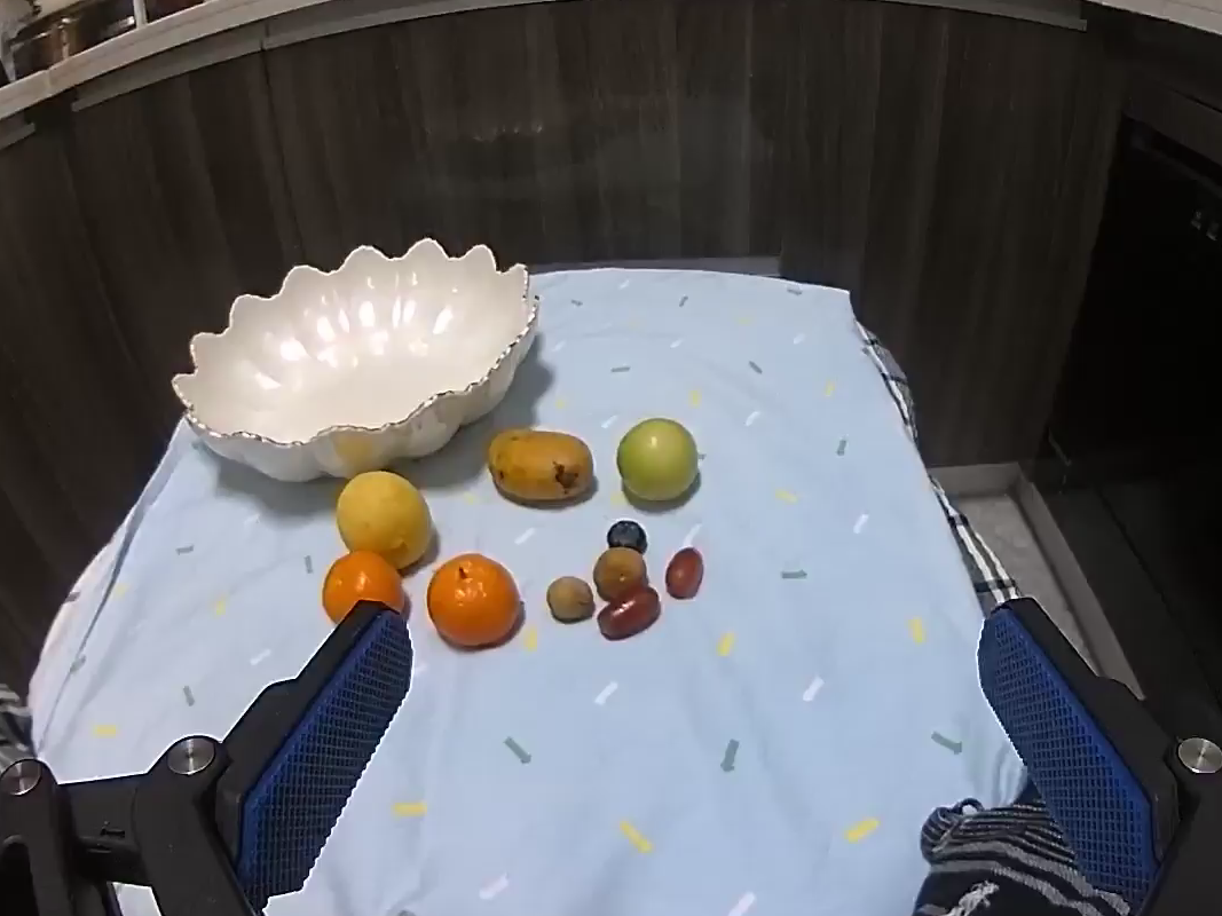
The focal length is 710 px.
[request] Which way must the camera pan, right or left, for the lemon to arrive at the middle of the frame?
[reply] Left.
[request] Shifting the lemon which way, left or right in the camera view, would widen the horizontal gap between it and the green apple?
[reply] Left.
